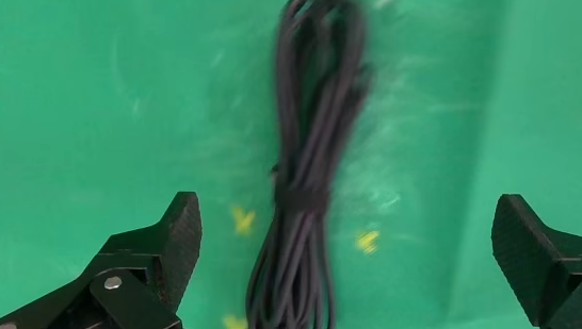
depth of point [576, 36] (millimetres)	203
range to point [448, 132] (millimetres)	215
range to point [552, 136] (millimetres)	208
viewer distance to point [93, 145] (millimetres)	238
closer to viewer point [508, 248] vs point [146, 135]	point [508, 248]
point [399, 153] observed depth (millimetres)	221
